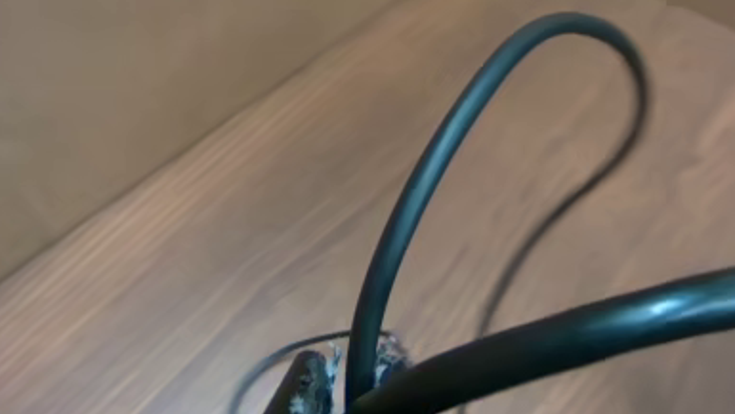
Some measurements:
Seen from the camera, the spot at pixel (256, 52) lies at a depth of 58.8 cm.
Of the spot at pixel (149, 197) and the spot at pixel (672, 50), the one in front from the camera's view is the spot at pixel (149, 197).
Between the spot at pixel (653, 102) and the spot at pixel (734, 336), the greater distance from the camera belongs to the spot at pixel (653, 102).
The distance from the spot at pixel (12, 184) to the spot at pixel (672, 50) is 71.3 cm.
